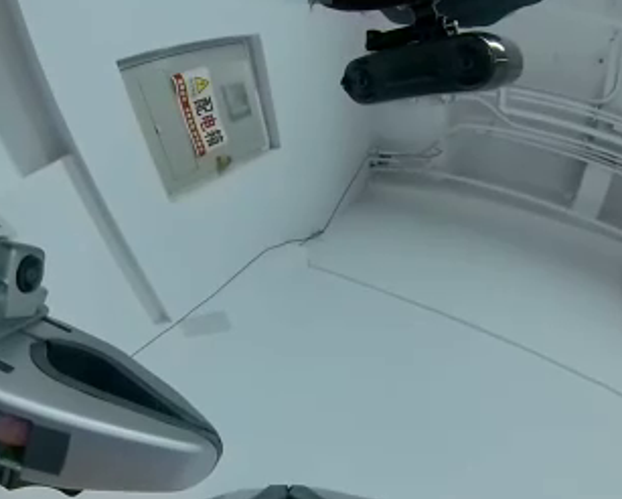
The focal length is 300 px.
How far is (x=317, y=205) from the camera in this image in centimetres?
161.3

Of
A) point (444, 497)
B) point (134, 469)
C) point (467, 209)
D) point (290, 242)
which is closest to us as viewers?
point (134, 469)

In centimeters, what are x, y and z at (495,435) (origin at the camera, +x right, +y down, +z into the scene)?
(53.6, 48.7, 68.6)

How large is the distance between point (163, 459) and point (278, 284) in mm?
1259

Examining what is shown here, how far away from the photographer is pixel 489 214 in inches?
64.52

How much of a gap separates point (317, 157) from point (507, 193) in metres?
1.042

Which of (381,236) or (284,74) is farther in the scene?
(381,236)

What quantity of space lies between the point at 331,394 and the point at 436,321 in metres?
0.486

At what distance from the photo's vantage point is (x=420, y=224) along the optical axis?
1.611m

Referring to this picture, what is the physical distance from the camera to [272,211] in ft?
4.526

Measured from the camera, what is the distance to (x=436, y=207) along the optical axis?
173.2cm

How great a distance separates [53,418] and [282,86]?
1.444m

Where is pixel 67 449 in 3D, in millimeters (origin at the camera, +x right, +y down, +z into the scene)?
(-72, 54, 61)

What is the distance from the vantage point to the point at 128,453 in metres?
0.072

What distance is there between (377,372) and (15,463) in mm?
969

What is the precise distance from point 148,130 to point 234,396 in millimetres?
896

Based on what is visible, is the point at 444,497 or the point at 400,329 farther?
the point at 400,329

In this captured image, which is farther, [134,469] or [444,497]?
[444,497]

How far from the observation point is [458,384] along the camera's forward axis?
0.839 meters

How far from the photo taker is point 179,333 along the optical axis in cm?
109.8

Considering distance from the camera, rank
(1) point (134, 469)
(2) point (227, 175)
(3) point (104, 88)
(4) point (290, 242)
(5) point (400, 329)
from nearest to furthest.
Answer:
(1) point (134, 469) < (3) point (104, 88) < (5) point (400, 329) < (2) point (227, 175) < (4) point (290, 242)

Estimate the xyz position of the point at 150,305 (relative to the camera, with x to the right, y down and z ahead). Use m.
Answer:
(-0.576, 0.180, 1.004)

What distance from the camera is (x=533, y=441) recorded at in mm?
649
